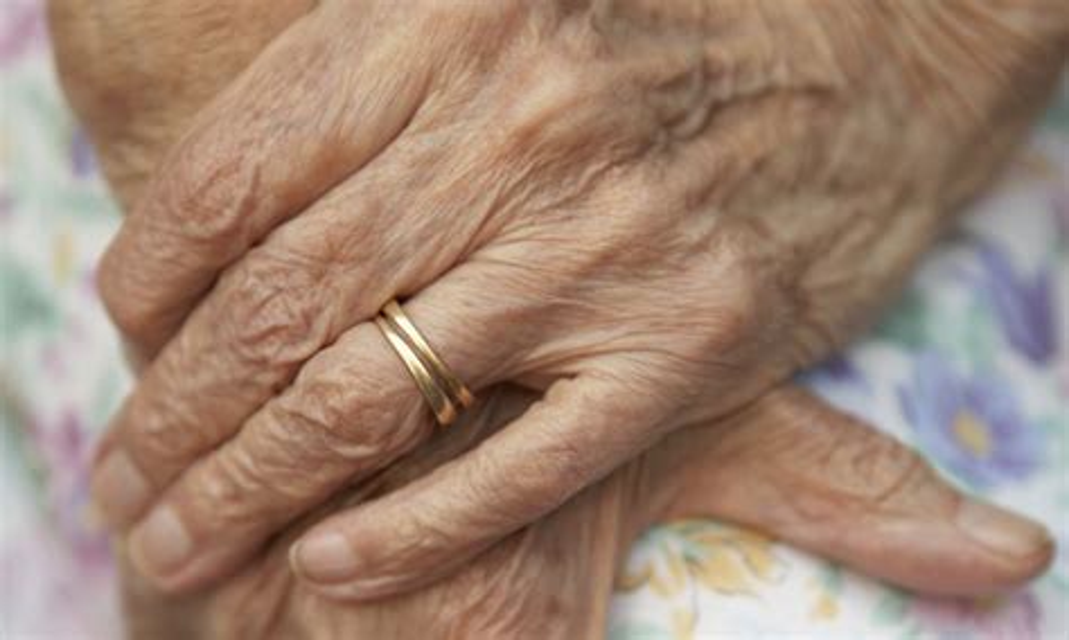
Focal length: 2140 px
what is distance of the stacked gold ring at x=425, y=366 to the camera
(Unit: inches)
13.0 inches

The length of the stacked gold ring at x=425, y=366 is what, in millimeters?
20 millimeters

